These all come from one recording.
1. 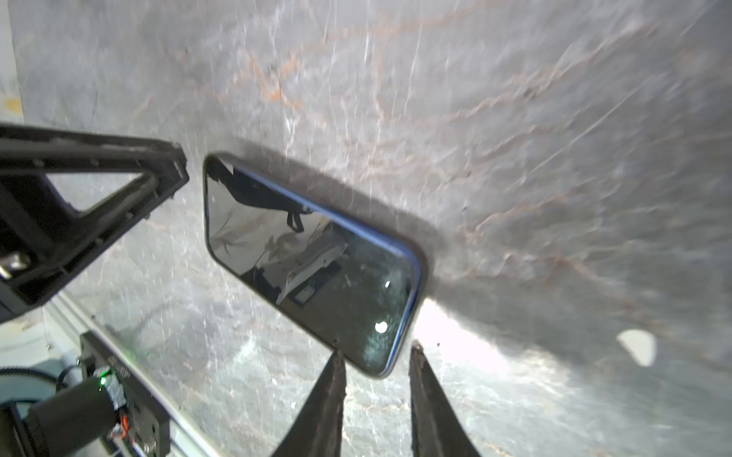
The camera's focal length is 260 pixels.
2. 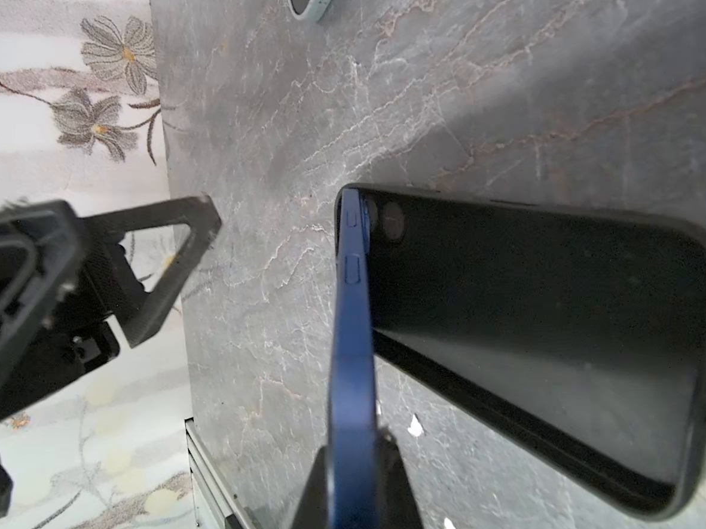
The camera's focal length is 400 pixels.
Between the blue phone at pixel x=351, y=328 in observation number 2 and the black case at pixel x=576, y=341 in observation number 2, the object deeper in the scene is the black case.
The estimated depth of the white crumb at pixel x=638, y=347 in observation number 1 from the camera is 90 millimeters.
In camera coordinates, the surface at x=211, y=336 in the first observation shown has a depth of 217 millimeters.
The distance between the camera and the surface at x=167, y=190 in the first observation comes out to 137 millimeters.
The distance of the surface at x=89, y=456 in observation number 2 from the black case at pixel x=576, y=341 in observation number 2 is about 685 millimeters.
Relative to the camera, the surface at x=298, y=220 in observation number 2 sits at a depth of 261 millimeters.
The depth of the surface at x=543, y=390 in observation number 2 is 128 millimeters.
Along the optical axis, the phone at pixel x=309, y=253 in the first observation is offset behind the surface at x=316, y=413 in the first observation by 80 millimeters.
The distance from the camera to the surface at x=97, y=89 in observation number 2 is 552 millimeters.
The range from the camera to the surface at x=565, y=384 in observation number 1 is 101 millimeters.
